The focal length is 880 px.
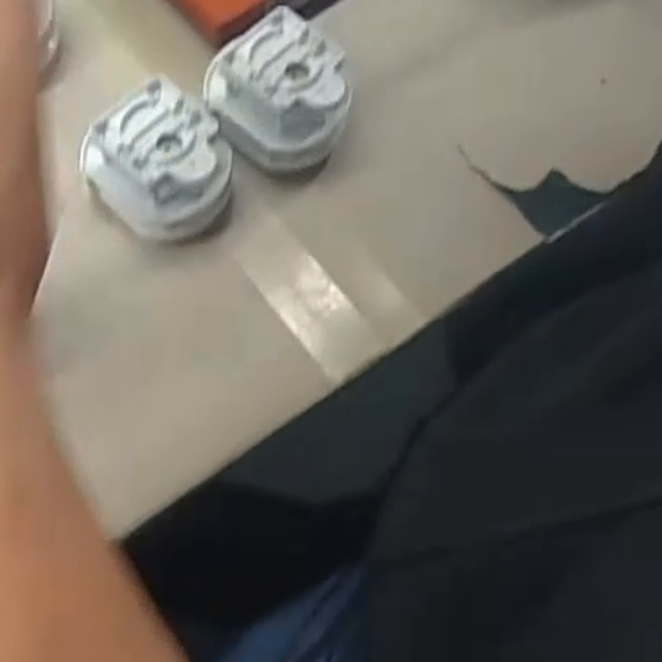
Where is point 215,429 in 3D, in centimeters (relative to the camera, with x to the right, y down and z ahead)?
(-5.4, 4.5, 40.1)

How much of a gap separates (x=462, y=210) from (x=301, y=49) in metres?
0.111

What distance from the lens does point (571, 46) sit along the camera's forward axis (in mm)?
487

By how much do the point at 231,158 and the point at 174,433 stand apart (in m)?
0.134

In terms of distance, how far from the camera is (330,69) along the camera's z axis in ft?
1.348

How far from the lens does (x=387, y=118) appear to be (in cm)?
47.1

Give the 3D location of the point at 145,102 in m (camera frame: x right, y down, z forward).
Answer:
(-0.085, -0.104, 0.395)

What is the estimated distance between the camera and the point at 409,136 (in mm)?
469

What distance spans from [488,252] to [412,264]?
37 mm

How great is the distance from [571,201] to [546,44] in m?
0.100

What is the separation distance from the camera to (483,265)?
43.1 centimetres

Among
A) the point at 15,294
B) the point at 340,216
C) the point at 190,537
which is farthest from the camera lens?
the point at 190,537

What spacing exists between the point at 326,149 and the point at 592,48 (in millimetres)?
155

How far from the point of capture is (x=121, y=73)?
18.25 inches

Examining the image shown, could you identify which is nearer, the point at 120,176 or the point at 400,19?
the point at 120,176

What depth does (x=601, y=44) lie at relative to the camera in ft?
1.589

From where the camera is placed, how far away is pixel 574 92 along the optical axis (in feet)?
1.562

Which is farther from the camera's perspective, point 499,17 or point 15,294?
point 499,17

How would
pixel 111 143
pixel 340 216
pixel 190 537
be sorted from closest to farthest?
1. pixel 111 143
2. pixel 340 216
3. pixel 190 537

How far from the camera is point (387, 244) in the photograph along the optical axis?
0.434 metres

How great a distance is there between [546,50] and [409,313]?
0.172m

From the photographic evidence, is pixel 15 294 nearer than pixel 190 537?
Yes

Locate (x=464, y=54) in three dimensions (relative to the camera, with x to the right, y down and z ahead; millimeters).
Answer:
(67, -145, 487)
